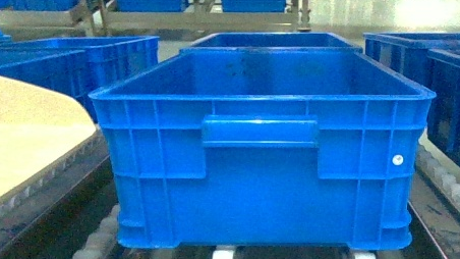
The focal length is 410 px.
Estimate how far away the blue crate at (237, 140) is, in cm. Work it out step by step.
Real span ≈ 29.4 cm
Opposite edges: (106, 140), (417, 142)
Span in the image = √((417 − 106)² + (142 − 140)²) = 311 px
Depth = focal length × real span / span in the image = 410 × 29.4 / 311 = 38.8 cm
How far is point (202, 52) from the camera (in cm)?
76.5
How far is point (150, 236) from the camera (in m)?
0.43
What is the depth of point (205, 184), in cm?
40.1
